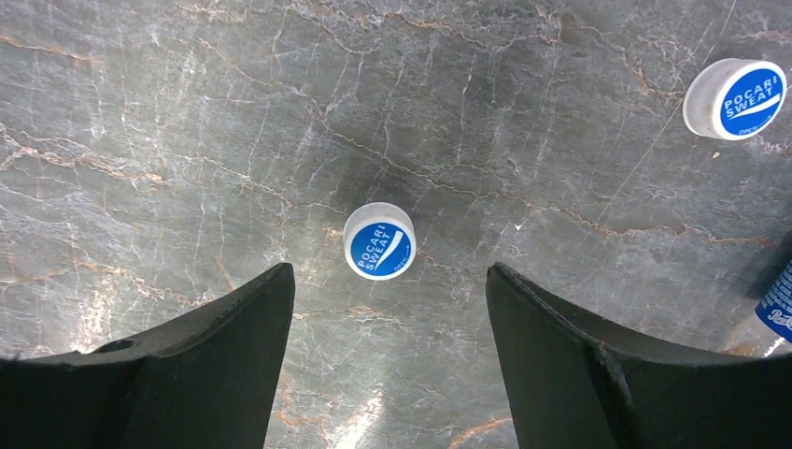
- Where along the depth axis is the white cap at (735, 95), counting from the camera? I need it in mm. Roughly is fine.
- Around 150 mm.
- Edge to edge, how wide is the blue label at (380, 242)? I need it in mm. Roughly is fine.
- 24 mm or so.
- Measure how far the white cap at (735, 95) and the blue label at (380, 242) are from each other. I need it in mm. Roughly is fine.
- Straight line: 145 mm.
